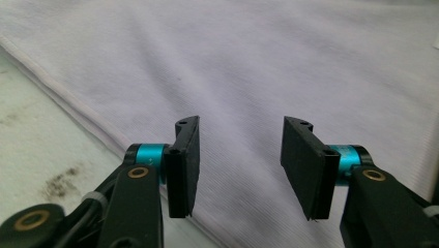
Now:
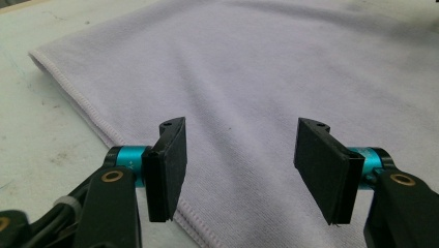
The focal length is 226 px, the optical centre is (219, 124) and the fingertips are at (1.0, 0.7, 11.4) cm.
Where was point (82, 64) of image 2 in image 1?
[28, 28]
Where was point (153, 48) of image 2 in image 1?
[107, 13]
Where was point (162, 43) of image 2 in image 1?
[116, 9]
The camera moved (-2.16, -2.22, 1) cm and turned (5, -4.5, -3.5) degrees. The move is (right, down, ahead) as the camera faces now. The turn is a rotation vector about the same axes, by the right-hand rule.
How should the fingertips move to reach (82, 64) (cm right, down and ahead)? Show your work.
In image 1: (28, 28)
Lens distortion: small
With the camera's turn undone = (28, 28) rotated by (-5, 4.5, 3.5) degrees = (67, 45)
Parallax in y = 45 − 64 = -19 px
Pixels from centre = 45 − 124 = -79 px
Depth = (focal length × move down − pixels from centre × move ahead) ÷ parallax = (226 × (-2.22) − (-79) × 1) ÷ (-19) = (-501.72 − (-79)) ÷ (-19) = -422.72 ÷ (-19) = 22.2 cm
Right of the camera ≈ -13.6 cm
Down from the camera ≈ -6.0 cm
Offset = (right, down, depth) − fingertips = (-13.6, -6.0, 22.2) − (1.0, 0.7, 11.4) = (-14.6, -6.7, 10.8) cm
Is that point where the fingertips would close? no
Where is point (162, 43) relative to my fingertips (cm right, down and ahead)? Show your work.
In image 1: (116, 9)
Lens distortion: small
With the camera's turn undone = (116, 9) rotated by (-5, 4.5, 3.5) degrees = (146, 31)
Parallax in x = 146 − 162 = -16 px
Pixels from centre = 146 − 219 = -73 px
Depth = (focal length × move right − pixels from centre × move ahead) ÷ parallax = (226 × (-2.16) − (-73) × 1) ÷ (-16) = (-488.16 − (-73)) ÷ (-16) = -415.16 ÷ (-16) = 25.9 cm
Right of the camera ≈ -6.7 cm
Down from the camera ≈ -9.3 cm
Offset = (right, down, depth) − fingertips = (-6.7, -9.3, 25.9) − (1.0, 0.7, 11.4) = (-7.7, -10.0, 14.5) cm
Is that point where the fingertips would close? no
